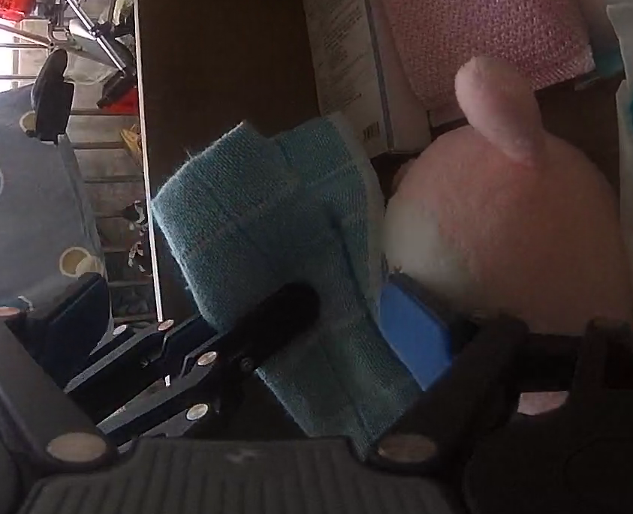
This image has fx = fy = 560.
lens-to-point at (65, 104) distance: 185.3 centimeters
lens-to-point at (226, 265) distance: 19.1 centimeters
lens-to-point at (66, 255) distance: 217.9 centimeters
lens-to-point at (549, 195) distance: 13.5 centimeters
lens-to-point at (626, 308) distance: 13.2 centimeters
